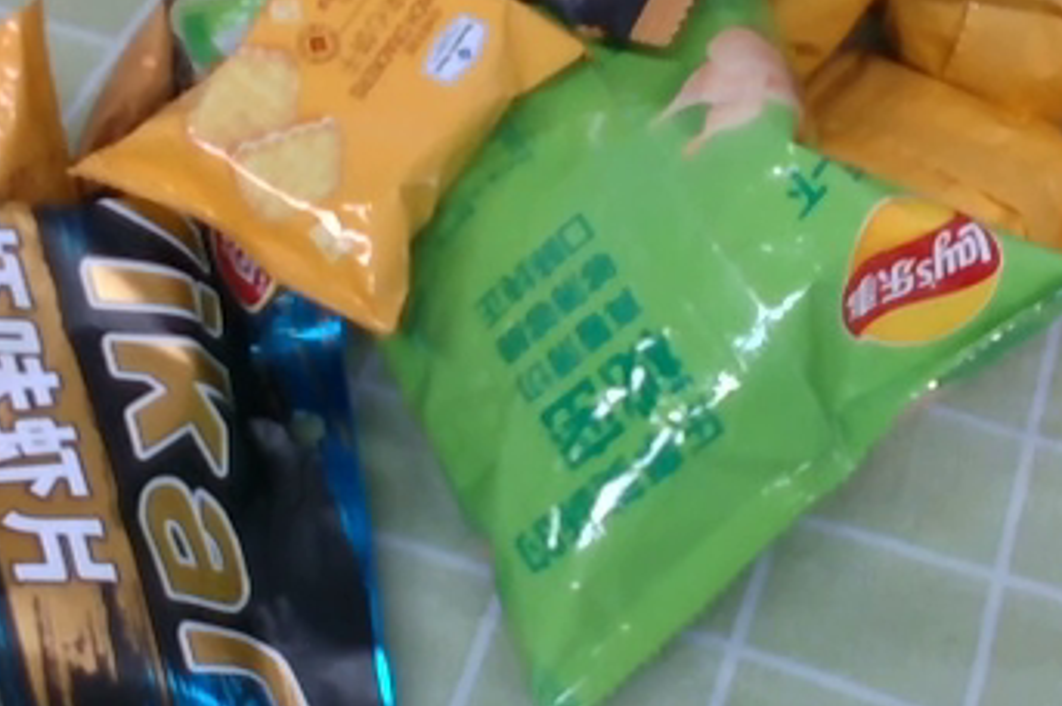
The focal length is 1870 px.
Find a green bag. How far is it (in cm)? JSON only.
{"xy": [679, 339], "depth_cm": 35.6}
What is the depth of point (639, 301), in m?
0.36
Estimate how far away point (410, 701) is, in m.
0.37
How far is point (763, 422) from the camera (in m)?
0.36
